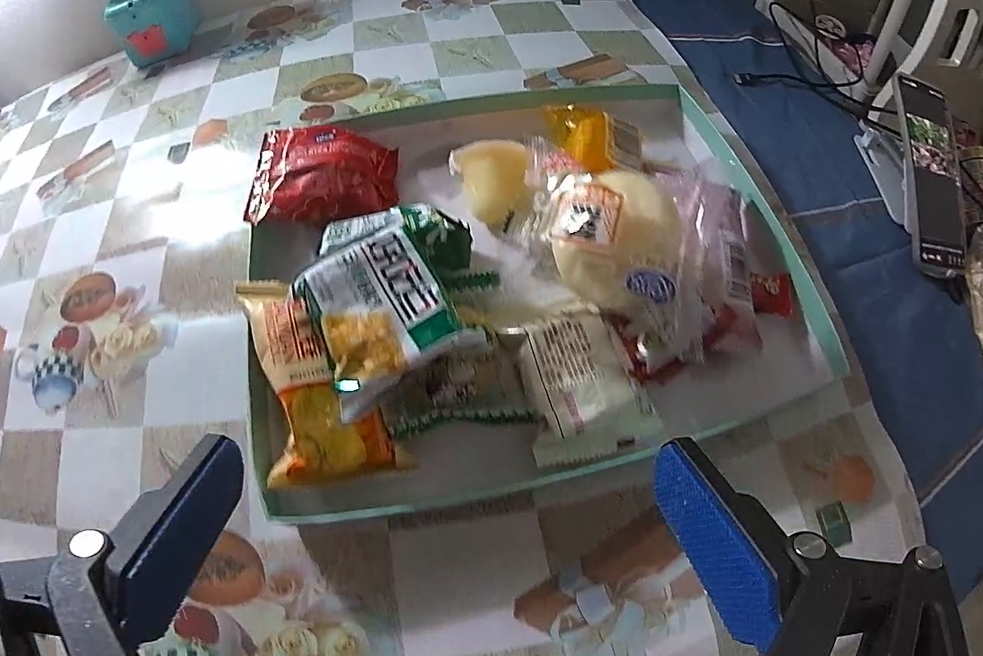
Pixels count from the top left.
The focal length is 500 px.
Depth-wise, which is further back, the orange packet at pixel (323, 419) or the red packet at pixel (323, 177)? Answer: The red packet
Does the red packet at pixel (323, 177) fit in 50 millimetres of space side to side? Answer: No
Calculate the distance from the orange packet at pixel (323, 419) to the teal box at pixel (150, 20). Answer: 451 millimetres
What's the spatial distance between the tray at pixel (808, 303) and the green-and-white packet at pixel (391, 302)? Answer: 230 millimetres
